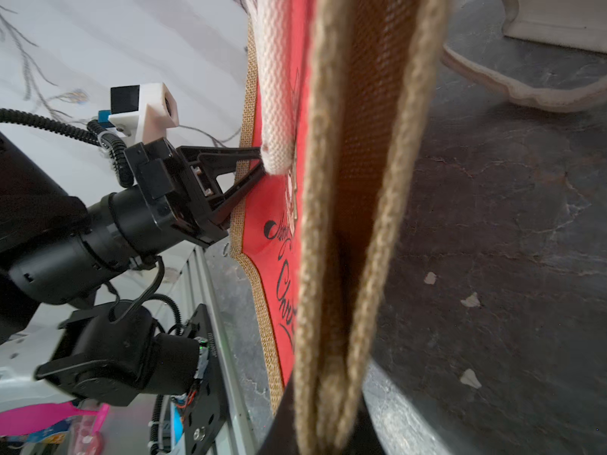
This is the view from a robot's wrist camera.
> Compared with the point at [58, 242], is the point at [411, 431] farther from the camera? Return a boolean.
False
> Need the closer of the point at [481, 438] and the point at [202, 186] to the camera.
point at [481, 438]
> the depth at the point at [109, 207] (centimetres)? Just the number.
19.3
> If I'm looking through this camera, how far away is the point at [428, 420] (centimetres)? Just the number.
14.8
> Camera distance of the point at [69, 223] (centimetres)? Just the number.
19.2
> Not the pixel distance, the real one: how far is the point at [69, 223] from the point at [428, 420] (centimetres)? Just the number.
26.5
